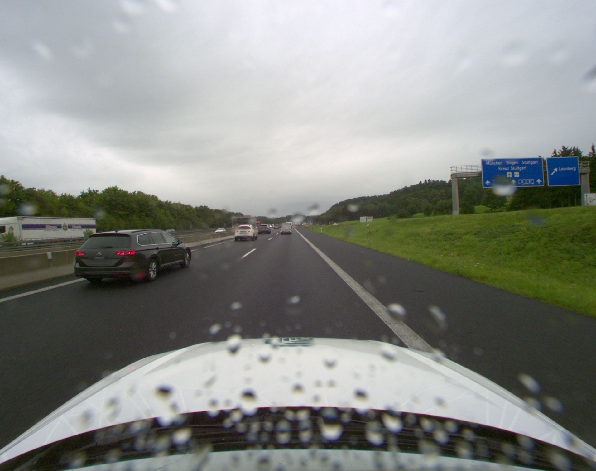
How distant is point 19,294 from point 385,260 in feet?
37.9

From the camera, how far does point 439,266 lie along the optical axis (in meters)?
10.6

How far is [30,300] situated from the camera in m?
6.24

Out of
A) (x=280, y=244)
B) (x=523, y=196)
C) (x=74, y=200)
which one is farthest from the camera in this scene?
(x=523, y=196)

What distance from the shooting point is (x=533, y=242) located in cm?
1170

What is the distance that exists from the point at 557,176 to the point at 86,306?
5569 centimetres

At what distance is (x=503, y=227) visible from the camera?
1568 centimetres

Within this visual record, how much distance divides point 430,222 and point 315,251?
17.4 meters

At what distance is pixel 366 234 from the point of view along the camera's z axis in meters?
34.6

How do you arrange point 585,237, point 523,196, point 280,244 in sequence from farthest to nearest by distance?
point 523,196 > point 280,244 > point 585,237

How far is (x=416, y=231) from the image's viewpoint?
24.3m

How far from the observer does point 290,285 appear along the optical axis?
760 centimetres

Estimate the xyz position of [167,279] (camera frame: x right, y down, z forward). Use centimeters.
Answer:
(-383, 125, 874)

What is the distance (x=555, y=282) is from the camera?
7.23 m

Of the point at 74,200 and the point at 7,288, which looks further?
the point at 74,200

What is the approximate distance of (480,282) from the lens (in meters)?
8.08

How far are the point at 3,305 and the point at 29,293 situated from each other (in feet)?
3.91

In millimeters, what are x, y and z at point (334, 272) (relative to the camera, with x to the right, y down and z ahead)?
(1082, 1123, 9435)

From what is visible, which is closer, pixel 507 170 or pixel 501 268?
pixel 501 268

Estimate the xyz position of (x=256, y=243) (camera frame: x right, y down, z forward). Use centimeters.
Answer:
(-345, 64, 2467)

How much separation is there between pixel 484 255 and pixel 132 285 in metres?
13.1

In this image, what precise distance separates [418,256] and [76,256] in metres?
12.0

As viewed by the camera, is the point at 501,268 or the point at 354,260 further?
the point at 354,260
